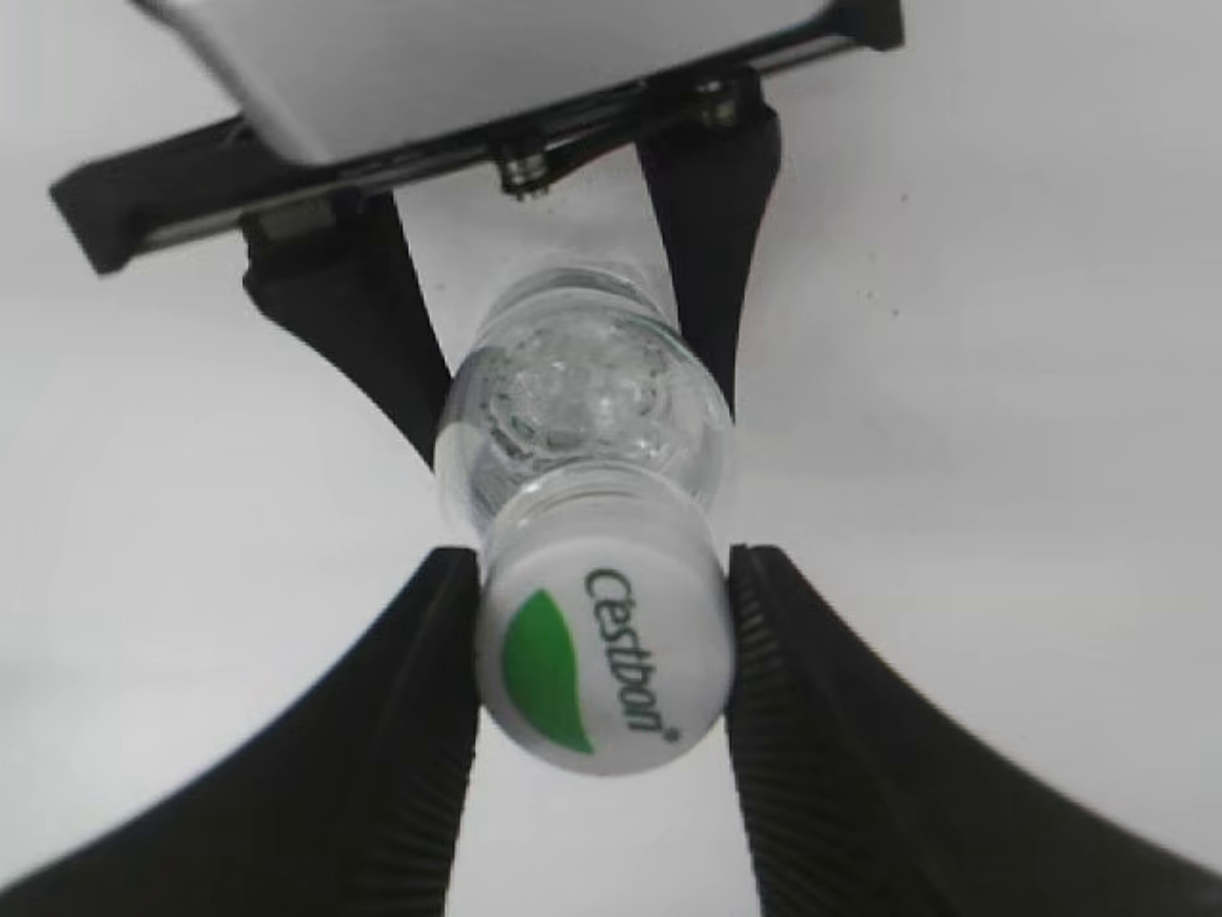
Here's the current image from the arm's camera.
the on-screen vertical direction for getting the white cap located at (604, 631) to the bottle is up
Camera depth of the white cap located at (604, 631) relative to the bottle: closer.
